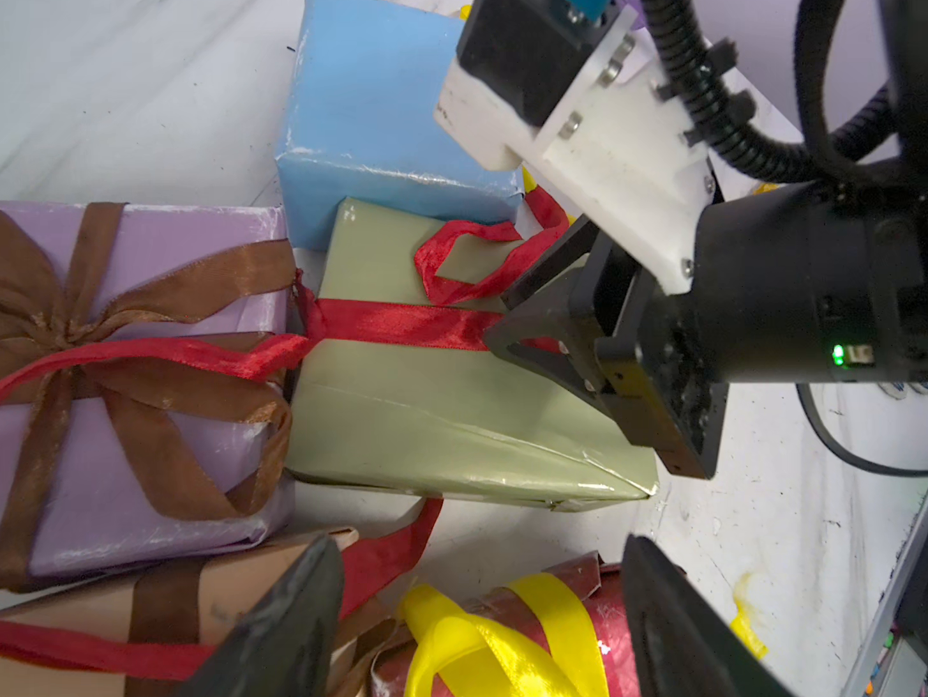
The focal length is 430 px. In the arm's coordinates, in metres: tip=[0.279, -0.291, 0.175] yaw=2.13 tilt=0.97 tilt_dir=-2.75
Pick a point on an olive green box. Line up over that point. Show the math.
Olive green box: pixel (408, 420)
Going straight down, the gripper lands at: (421, 559)
Error right in the image ~ -0.017 m
Error up in the image ~ 0.051 m
Image right, in the arm's axes = (cos(yaw), sin(yaw)) = (cos(2.13), sin(2.13)) = (-0.531, 0.848)
Image up, in the arm's axes = (-sin(yaw), cos(yaw)) = (-0.848, -0.531)
Move = error right * image right + error up * image up = -0.017 * (-0.531, 0.848) + 0.051 * (-0.848, -0.531) = (-0.034, -0.041) m
Goal = tip + move = (0.279, -0.291) + (-0.034, -0.041) = (0.245, -0.332) m
Length of the move = sqrt((-0.034)**2 + (-0.041)**2) = 0.053 m
Lined up already (within 0.02 m)? 0.053 >= 0.02, so no
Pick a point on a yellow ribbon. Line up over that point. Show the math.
Yellow ribbon: pixel (493, 667)
Going straight down, the gripper lands at: (421, 559)
Error right in the image ~ 0.019 m
Error up in the image ~ -0.031 m
Image right, in the arm's axes = (cos(yaw), sin(yaw)) = (cos(2.13), sin(2.13)) = (-0.531, 0.848)
Image up, in the arm's axes = (-sin(yaw), cos(yaw)) = (-0.848, -0.531)
Move = error right * image right + error up * image up = 0.019 * (-0.531, 0.848) + (-0.031) * (-0.848, -0.531) = (0.016, 0.033) m
Goal = tip + move = (0.279, -0.291) + (0.016, 0.033) = (0.295, -0.258) m
Length of the move = sqrt(0.016**2 + 0.033**2) = 0.037 m
Lined up already (within 0.02 m)? 0.037 >= 0.02, so no
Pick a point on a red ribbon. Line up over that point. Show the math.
Red ribbon: pixel (378, 560)
Going straight down, the gripper lands at: (421, 559)
Error right in the image ~ -0.023 m
Error up in the image ~ -0.001 m
Image right, in the arm's axes = (cos(yaw), sin(yaw)) = (cos(2.13), sin(2.13)) = (-0.531, 0.848)
Image up, in the arm's axes = (-sin(yaw), cos(yaw)) = (-0.848, -0.531)
Move = error right * image right + error up * image up = -0.023 * (-0.531, 0.848) + (-0.001) * (-0.848, -0.531) = (0.013, -0.019) m
Goal = tip + move = (0.279, -0.291) + (0.013, -0.019) = (0.292, -0.310) m
Length of the move = sqrt(0.013**2 + (-0.019)**2) = 0.023 m
Lined up already (within 0.02 m)? 0.023 >= 0.02, so no
